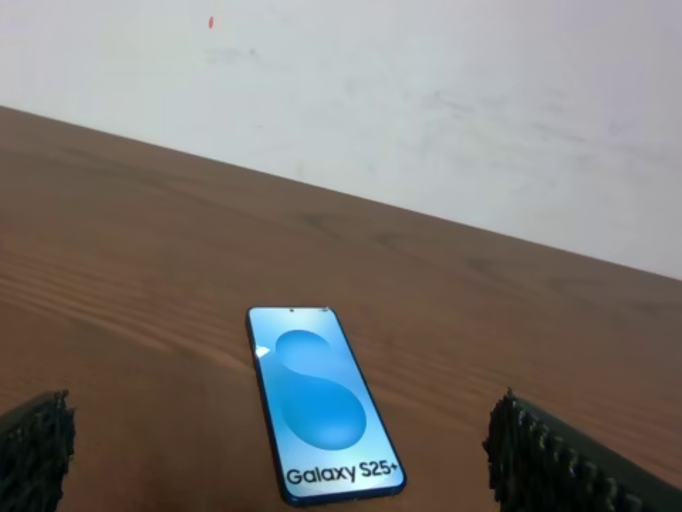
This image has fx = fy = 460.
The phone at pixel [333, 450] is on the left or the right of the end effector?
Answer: right
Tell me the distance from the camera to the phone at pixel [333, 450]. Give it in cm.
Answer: 27.3
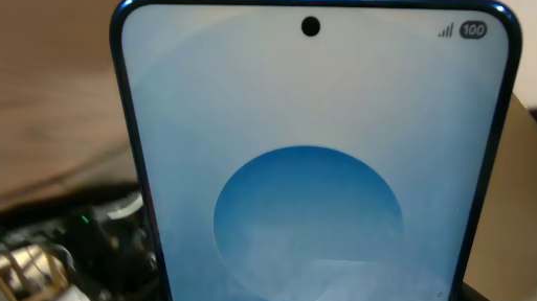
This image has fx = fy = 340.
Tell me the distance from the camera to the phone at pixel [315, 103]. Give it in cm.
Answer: 6.8
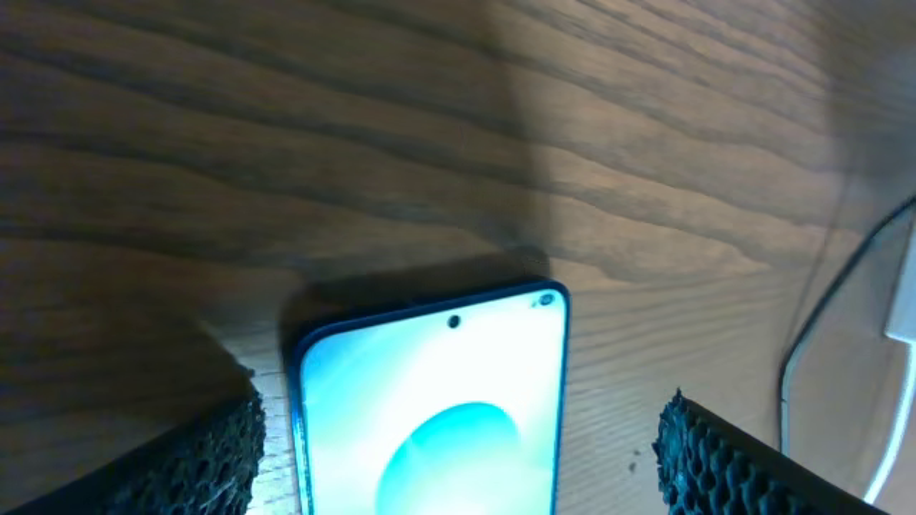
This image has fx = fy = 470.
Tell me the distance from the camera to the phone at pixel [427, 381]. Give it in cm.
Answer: 11.0
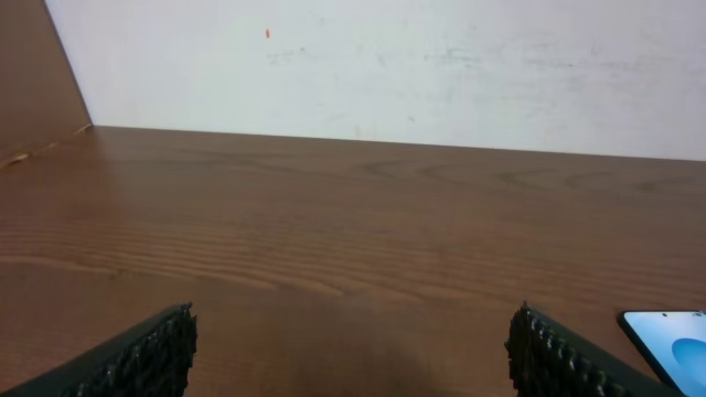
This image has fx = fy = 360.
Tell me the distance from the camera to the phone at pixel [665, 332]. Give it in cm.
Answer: 28.5
